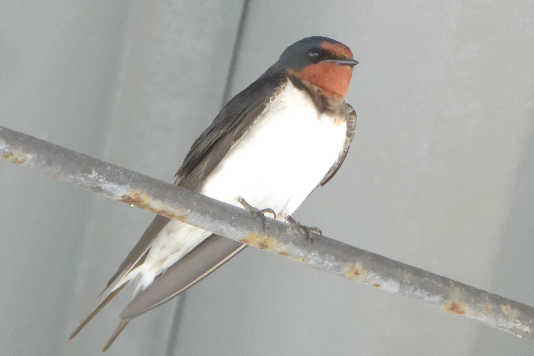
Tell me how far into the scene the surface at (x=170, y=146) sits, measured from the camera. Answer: 465 mm
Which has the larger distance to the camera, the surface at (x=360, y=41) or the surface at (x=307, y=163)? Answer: The surface at (x=360, y=41)
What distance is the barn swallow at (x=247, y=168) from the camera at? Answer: 345 mm
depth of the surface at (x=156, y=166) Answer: 463 mm
